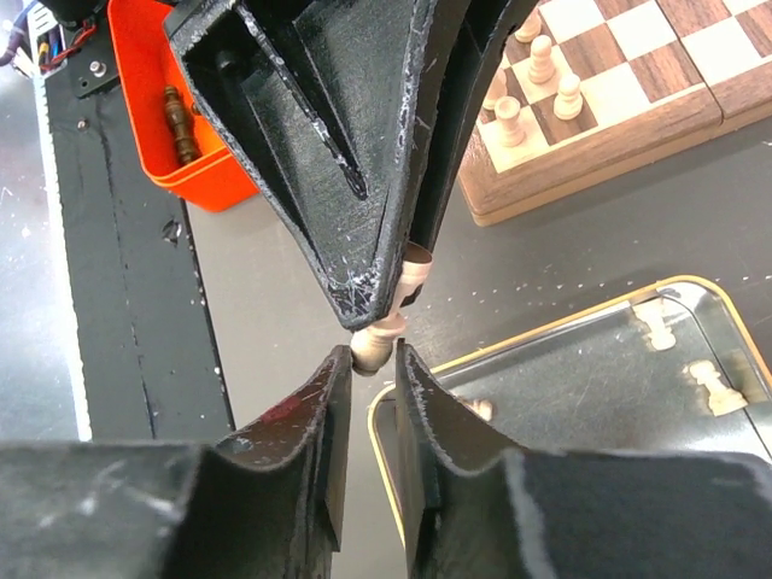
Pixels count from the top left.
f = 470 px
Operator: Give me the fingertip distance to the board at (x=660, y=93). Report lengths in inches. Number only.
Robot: 9.4
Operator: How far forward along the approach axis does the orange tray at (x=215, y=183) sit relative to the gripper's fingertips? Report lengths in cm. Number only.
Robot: 19.5
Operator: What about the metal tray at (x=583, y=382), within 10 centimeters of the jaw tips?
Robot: No
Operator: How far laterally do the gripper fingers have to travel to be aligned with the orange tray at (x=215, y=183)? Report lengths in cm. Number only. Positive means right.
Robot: -11.7
